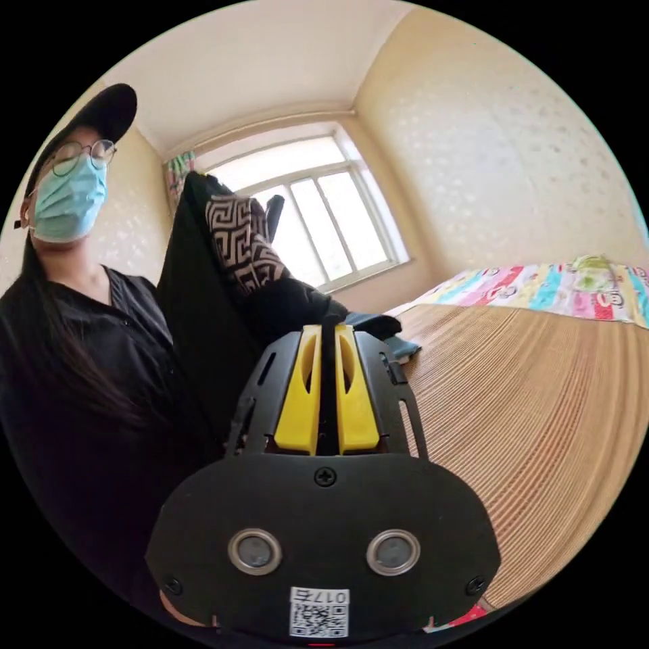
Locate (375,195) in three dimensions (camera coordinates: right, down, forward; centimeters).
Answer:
(59.2, -146.9, 168.9)

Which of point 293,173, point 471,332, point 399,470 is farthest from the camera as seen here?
point 293,173

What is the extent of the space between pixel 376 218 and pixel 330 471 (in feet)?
7.49

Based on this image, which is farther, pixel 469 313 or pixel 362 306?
pixel 362 306

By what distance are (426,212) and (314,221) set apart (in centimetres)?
115.7

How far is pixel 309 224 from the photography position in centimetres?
177.1

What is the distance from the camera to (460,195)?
105.4cm

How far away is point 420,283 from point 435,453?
1868 millimetres

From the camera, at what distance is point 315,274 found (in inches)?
72.99

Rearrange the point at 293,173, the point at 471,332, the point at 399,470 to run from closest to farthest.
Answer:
the point at 399,470, the point at 471,332, the point at 293,173

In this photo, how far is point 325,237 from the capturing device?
181.4 centimetres

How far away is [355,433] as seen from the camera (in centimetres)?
6.1

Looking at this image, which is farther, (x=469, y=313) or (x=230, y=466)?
(x=469, y=313)

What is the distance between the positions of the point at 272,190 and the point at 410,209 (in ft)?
4.89

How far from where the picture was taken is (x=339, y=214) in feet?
5.89

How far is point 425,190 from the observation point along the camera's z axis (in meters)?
1.35

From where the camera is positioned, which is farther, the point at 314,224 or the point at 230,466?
the point at 314,224

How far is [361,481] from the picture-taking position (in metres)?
0.04

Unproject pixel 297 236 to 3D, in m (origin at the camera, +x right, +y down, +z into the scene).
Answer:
(-0.242, -0.960, 1.773)

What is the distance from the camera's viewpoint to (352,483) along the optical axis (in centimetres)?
4.4

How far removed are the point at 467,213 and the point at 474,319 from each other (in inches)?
45.51

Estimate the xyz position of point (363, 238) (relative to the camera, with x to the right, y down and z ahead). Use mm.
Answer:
(458, -995, 1864)

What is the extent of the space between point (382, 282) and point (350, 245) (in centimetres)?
52.4
